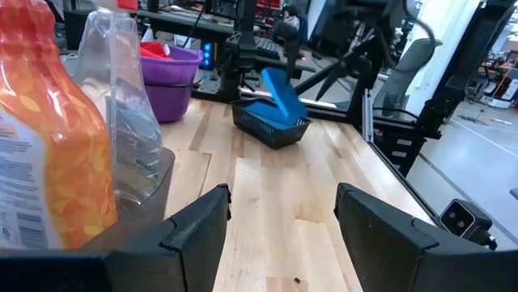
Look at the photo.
**How far in front of the tool tip does the black basket located at <273, 129> sit along the tool axis, ignoring sideways offset?
A) 36 inches
B) 56 inches
C) 15 inches
D) 24 inches**
C)

**Determine whether the gripper is lined up with the black basket located at <273, 129> to a tolerance of 1.6 inches.
A) No
B) Yes**
A)

